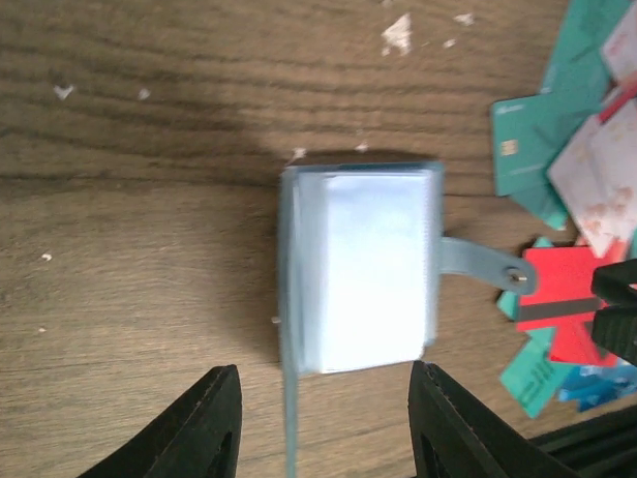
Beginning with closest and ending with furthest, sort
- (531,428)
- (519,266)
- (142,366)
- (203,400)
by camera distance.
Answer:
(203,400), (142,366), (519,266), (531,428)

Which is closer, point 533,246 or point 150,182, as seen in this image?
point 150,182

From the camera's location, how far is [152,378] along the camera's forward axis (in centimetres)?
17.9

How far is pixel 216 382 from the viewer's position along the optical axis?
0.080 m

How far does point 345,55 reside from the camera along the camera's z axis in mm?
189

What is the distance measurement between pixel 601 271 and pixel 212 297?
0.615 feet

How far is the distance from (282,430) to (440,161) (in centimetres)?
16.5

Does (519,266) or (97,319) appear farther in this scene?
(519,266)

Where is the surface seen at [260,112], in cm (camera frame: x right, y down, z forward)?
(-2.6, -5.6, 17.8)

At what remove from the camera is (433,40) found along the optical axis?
205 millimetres

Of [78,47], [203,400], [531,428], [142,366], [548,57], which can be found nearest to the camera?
[203,400]

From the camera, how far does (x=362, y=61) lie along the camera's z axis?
7.58 inches

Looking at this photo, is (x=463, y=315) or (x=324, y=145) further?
(x=463, y=315)

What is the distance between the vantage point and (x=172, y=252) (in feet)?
0.570

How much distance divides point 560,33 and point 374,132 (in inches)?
5.52

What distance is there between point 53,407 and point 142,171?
104 mm

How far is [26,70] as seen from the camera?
0.472 ft

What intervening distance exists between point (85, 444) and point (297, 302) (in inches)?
4.29

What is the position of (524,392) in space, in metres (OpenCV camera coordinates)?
(0.145, 0.108, 0.279)

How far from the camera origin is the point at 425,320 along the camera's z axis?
0.206 meters

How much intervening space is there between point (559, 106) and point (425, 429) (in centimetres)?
24.0

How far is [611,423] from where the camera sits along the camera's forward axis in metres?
0.336

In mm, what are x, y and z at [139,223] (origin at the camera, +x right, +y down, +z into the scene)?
(-74, -6, 167)
